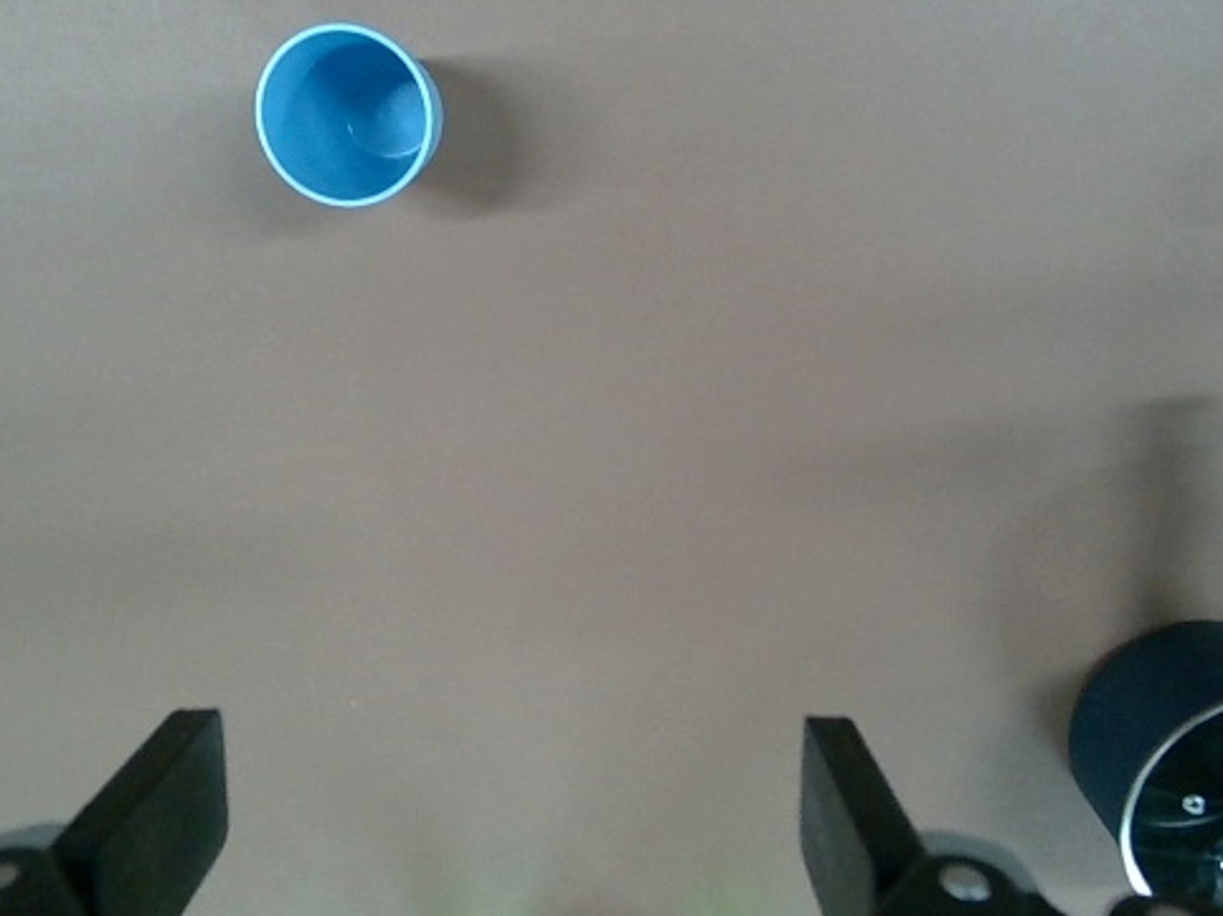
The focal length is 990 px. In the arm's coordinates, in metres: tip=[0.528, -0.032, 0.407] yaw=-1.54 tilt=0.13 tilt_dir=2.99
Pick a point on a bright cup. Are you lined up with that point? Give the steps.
Bright cup: at (346, 105)
Where the gripper would land: (577, 315)
Error right in the image ≈ -0.122 m
Error up in the image ≈ 0.118 m
Image right, in the arm's axes = (cos(yaw), sin(yaw)) = (cos(-1.54), sin(-1.54)) = (0.031, -1.000)
Image up, in the arm's axes = (-sin(yaw), cos(yaw)) = (1.000, 0.031)
Move = error right × image right + error up × image up = -0.122 × (0.031, -1.000) + 0.118 × (1.000, 0.031) = (0.114, 0.126) m
Target = tip + move = (0.528, -0.032) + (0.114, 0.126) = (0.642, 0.094) m
Length of the move = √(0.114² + 0.126²) = 0.170 m
Lined up (within 0.02 m)? 0.170 ≥ 0.02, so no
